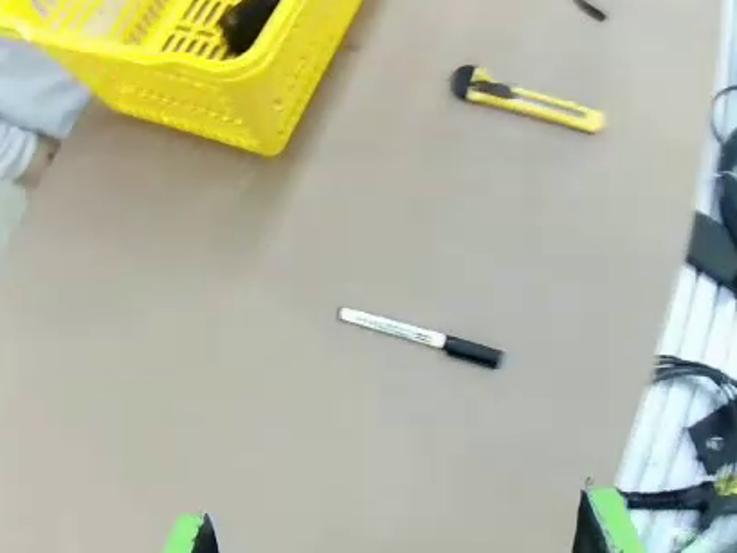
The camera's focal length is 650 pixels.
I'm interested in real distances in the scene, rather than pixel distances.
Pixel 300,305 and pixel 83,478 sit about 9 inches from each other.
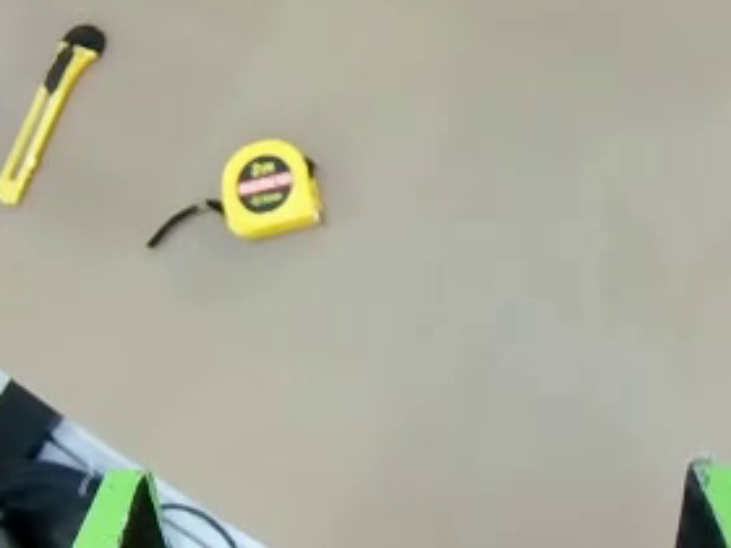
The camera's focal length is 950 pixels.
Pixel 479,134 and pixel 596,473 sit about 9 inches from each other.
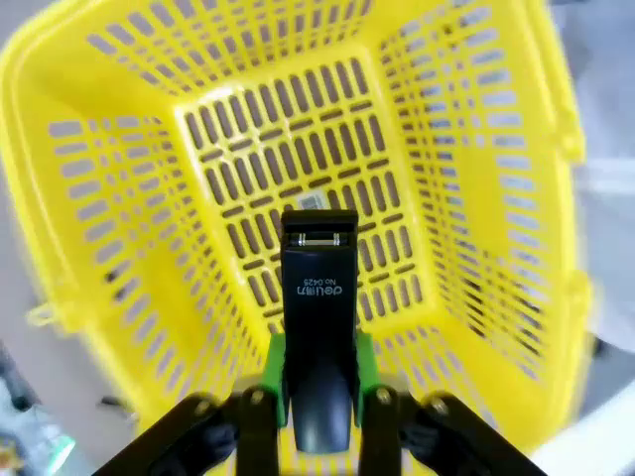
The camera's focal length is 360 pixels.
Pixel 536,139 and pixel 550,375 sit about 6 inches from each other.
